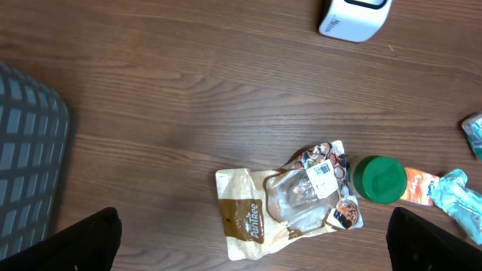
Question: Tell me which way, left or right, the TCP should go for the packet at column 283, row 205.
Answer: right

Question: Where does the green-lidded jar sit, left or right, with respect to the gripper?
Answer: right

Question: Looking down from my wrist, is the white scanner off to my left?
Answer: no

